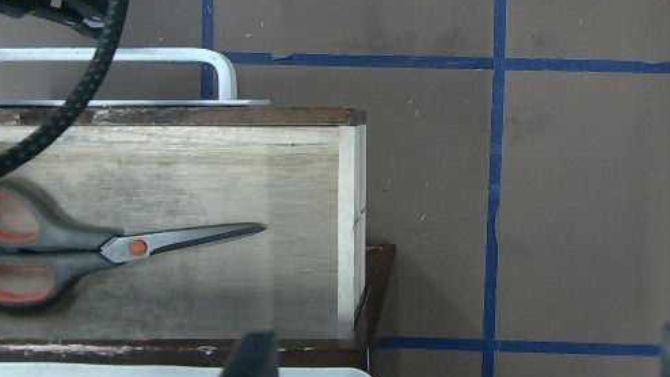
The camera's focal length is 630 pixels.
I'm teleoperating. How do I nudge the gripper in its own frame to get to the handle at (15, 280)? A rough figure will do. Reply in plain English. Go 28 cm left, 7 cm down and 24 cm forward.
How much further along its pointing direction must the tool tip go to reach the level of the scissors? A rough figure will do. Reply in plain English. Roughly 24 cm ahead of the tips.
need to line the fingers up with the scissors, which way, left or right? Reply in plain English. It's left for the scissors.
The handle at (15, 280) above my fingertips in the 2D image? Yes.
